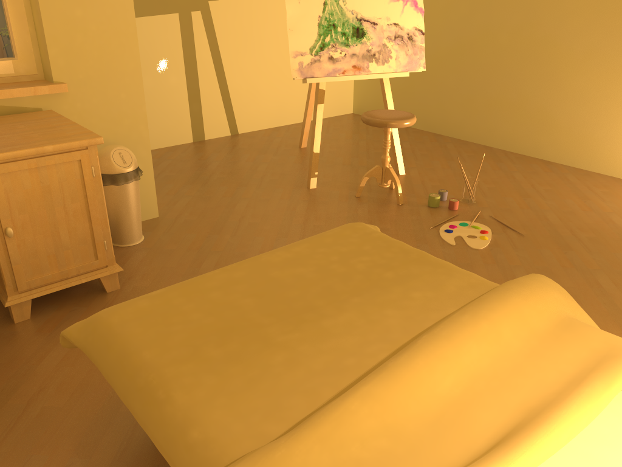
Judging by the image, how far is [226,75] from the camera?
485 cm

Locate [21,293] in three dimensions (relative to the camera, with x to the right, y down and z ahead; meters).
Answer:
(-1.19, 0.25, 2.22)

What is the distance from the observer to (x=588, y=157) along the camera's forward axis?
4170mm

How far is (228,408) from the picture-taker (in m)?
1.21

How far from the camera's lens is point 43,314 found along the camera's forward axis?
2306mm

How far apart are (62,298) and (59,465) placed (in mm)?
996

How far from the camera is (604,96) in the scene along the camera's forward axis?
397cm

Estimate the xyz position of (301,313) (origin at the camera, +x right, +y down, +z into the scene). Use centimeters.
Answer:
(-3, 23, 156)

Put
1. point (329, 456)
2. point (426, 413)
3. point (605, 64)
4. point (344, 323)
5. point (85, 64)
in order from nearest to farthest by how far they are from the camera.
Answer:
point (329, 456) < point (426, 413) < point (344, 323) < point (85, 64) < point (605, 64)

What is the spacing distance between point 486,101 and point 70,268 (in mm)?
3752

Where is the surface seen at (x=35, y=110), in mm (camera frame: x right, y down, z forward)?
(-1357, -606, 2653)

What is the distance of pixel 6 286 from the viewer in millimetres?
2170

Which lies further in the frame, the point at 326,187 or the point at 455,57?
the point at 455,57

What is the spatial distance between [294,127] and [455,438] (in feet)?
14.8

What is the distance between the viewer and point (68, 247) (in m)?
2.28

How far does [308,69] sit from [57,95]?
1.54 m

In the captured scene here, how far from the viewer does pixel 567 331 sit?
1.50 meters

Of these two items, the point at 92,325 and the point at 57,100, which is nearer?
the point at 92,325

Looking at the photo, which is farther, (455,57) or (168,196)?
(455,57)

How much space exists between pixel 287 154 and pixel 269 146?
0.29m

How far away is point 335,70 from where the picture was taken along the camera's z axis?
141 inches

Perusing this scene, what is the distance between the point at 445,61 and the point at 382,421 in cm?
439

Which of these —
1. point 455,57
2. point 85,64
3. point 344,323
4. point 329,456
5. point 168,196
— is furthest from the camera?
point 455,57
